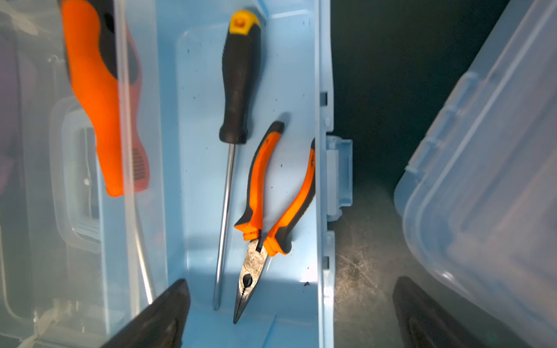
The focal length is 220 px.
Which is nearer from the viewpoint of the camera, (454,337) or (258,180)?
(454,337)

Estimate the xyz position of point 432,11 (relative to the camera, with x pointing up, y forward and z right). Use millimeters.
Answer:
(114, 158, 116)

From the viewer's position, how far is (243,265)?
19.6 cm

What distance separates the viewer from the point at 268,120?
19.0cm

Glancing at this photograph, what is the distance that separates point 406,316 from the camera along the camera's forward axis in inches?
3.43

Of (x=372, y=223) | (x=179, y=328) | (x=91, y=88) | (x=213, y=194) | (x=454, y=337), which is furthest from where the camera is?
(x=213, y=194)

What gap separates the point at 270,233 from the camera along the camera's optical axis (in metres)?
0.183

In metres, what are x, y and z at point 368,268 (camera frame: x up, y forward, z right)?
(-0.073, 0.179, 0.075)

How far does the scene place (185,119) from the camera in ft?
0.691

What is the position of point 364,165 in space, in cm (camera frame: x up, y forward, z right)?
(0.7, 17.5, 7.0)

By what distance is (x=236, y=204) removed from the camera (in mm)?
204

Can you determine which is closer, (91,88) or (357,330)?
(91,88)

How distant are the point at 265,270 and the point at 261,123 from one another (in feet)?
0.409

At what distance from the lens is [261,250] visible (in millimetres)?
190

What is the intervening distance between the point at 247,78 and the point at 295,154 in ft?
0.225

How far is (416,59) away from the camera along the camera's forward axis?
16.2 centimetres

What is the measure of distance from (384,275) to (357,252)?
1.03 inches

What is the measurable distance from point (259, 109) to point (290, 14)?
3.05 inches

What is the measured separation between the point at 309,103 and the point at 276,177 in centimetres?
6.5

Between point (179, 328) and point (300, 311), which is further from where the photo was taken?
point (300, 311)

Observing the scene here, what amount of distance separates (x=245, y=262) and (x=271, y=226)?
0.037 m

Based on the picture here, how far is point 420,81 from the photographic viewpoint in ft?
0.533

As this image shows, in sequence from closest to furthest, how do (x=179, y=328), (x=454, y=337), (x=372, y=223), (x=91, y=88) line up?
1. (x=454, y=337)
2. (x=179, y=328)
3. (x=91, y=88)
4. (x=372, y=223)
